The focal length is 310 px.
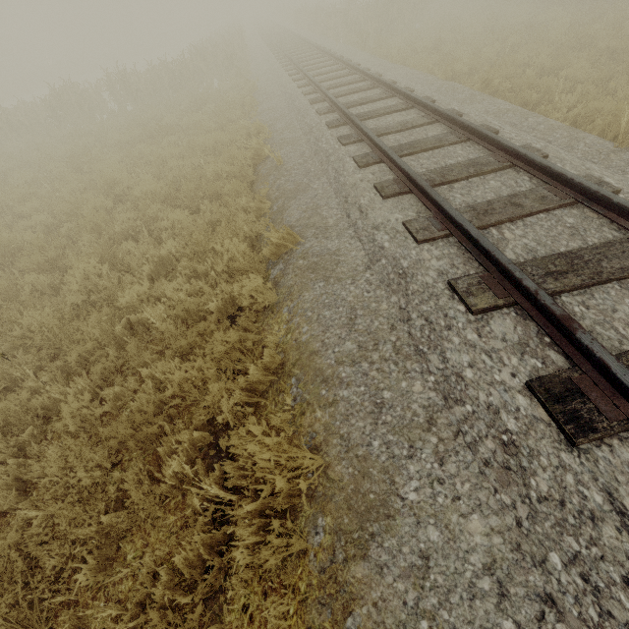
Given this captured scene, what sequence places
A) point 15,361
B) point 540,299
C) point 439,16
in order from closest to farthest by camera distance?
point 540,299, point 15,361, point 439,16

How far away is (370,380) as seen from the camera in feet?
9.15

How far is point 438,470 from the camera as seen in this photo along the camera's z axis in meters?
2.22

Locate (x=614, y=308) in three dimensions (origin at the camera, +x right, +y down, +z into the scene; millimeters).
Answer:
(2571, -55, 2693)

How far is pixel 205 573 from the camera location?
248cm

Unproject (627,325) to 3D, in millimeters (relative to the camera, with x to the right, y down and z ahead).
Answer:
(2554, 92, 2566)

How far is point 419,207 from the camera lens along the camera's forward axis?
14.1ft

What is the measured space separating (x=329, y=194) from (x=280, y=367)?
130 inches

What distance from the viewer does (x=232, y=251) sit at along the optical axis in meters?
4.58

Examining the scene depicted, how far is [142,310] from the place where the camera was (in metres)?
4.64

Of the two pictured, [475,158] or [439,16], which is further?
[439,16]

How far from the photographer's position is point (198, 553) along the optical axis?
2367 mm

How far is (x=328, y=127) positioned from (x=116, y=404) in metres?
6.93

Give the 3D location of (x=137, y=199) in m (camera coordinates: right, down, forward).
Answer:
(-4.05, -2.64, 7.18)

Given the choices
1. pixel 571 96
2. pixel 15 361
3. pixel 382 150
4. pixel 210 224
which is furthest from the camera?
pixel 571 96

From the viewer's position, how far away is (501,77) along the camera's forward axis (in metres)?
8.37

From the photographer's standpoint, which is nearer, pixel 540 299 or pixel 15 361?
pixel 540 299

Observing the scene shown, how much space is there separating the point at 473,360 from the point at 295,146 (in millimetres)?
6495

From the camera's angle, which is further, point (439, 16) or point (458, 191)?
point (439, 16)

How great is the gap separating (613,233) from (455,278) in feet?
5.94
